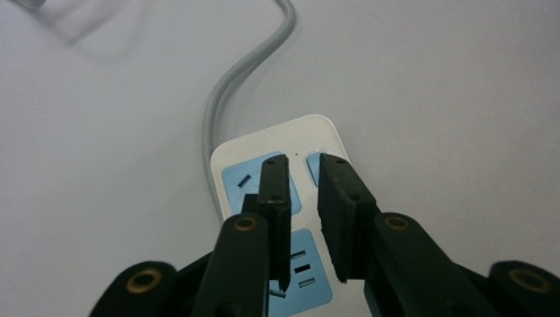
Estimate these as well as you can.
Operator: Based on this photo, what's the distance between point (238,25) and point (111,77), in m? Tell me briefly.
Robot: The segment joining point (238,25) and point (111,77) has a length of 0.104 m.
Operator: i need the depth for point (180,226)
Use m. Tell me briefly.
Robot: The camera is separated from point (180,226) by 0.175 m.
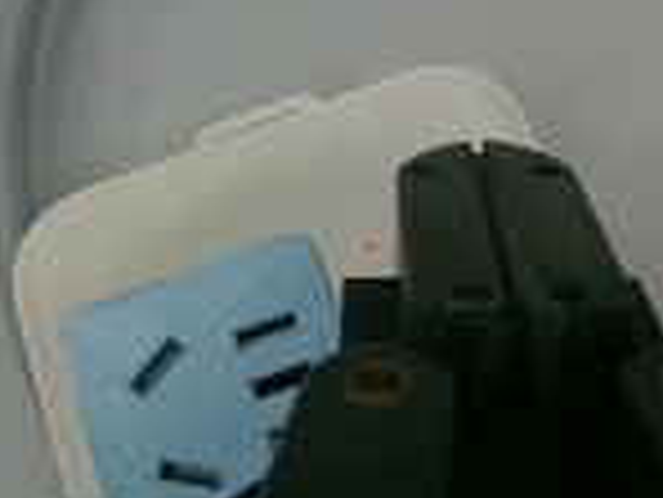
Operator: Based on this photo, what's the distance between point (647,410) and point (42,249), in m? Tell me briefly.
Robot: The segment joining point (647,410) and point (42,249) has a length of 0.088 m.
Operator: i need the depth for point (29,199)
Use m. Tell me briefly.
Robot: The camera is separated from point (29,199) by 0.162 m.
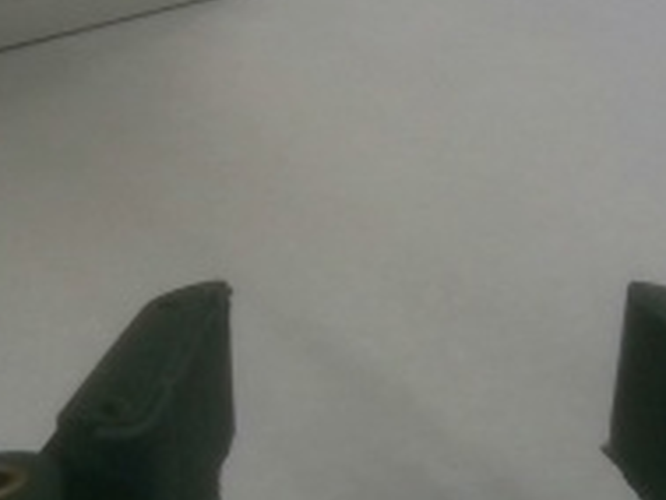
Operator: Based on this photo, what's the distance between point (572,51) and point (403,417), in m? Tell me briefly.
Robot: The segment joining point (572,51) and point (403,417) has a length of 0.135 m.
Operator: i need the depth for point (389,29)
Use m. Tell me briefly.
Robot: The camera is separated from point (389,29) by 0.245 m.
